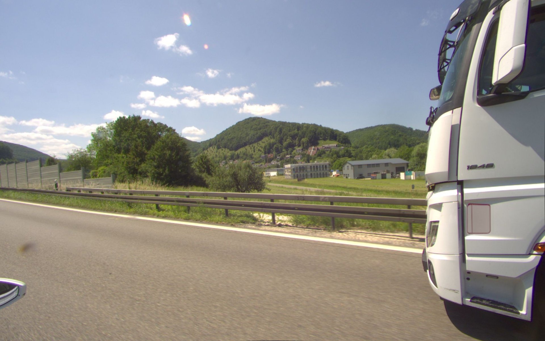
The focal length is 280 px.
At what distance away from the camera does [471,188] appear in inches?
106

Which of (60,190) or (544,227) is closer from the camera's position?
(544,227)

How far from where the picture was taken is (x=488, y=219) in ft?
8.32

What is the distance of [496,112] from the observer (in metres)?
2.57

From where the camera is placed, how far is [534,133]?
241 centimetres

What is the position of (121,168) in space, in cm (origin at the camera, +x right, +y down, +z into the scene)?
(-3146, -144, 5799)

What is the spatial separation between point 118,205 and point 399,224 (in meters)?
11.7

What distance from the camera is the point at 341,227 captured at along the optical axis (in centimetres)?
846

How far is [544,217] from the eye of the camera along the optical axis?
7.67ft

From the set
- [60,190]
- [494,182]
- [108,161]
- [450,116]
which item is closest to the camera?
[494,182]

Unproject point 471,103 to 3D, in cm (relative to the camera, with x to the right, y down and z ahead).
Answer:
(192, -67, 269)

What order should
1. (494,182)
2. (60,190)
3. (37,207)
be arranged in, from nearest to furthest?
(494,182) < (37,207) < (60,190)

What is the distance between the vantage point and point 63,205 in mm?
15013

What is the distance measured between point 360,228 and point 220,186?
4092 centimetres

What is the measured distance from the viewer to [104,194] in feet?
45.7

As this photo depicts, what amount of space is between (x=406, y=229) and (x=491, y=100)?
582 centimetres

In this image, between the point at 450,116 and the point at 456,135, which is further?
the point at 450,116

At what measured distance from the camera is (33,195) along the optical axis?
18.9 m

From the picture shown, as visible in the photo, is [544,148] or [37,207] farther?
[37,207]

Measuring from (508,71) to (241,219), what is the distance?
26.4 feet

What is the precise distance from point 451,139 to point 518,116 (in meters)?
0.55

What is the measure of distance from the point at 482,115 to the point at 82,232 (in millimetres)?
9146

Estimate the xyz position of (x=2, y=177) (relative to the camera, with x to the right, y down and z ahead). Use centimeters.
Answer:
(-3311, 22, 3408)
